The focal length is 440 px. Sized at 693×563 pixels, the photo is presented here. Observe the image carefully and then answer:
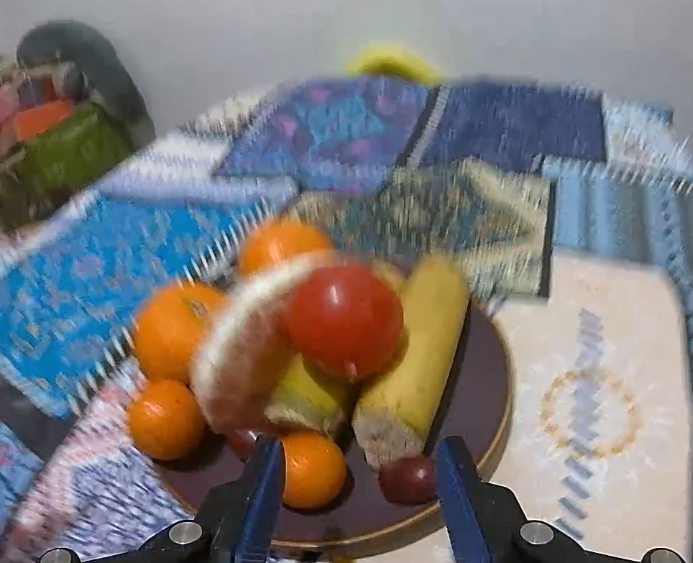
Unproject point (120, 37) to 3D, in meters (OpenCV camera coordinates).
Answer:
(-0.804, -0.907, 1.282)

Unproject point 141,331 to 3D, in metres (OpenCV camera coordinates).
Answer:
(-0.107, 0.024, 0.214)

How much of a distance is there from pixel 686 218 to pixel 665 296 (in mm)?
140

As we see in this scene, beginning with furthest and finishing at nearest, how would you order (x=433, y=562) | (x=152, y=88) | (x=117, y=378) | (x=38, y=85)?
(x=152, y=88)
(x=38, y=85)
(x=117, y=378)
(x=433, y=562)

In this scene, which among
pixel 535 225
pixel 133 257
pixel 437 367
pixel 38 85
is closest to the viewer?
pixel 437 367

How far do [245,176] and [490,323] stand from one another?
12.47 inches

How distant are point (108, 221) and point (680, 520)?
20.83 inches

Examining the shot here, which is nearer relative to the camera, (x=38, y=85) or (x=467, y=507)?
(x=467, y=507)

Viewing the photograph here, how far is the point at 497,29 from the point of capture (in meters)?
1.040

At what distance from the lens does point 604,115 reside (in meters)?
0.417

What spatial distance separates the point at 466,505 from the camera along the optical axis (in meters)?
0.081

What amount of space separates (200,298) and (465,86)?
47.8 centimetres

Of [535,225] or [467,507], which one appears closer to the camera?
[467,507]

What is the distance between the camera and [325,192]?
1.403 feet

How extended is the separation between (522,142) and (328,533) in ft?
1.324

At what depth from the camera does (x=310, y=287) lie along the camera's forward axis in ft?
0.592

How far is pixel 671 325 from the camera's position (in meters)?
0.216

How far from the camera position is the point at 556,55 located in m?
1.031

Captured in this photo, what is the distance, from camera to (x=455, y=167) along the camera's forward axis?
40.4 cm

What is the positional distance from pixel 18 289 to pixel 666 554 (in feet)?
1.482

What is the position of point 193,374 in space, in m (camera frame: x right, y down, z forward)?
(-0.070, 0.041, 0.192)

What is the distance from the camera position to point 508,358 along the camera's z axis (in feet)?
0.679

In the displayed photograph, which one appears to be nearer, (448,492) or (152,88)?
(448,492)
